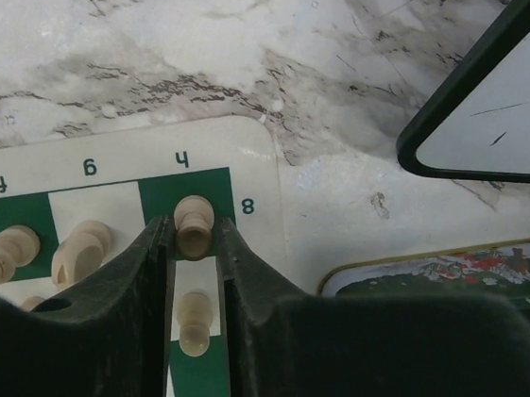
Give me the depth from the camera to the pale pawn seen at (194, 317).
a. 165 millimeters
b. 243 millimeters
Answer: a. 165 millimeters
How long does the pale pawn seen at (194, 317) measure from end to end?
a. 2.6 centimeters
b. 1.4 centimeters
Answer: a. 2.6 centimeters
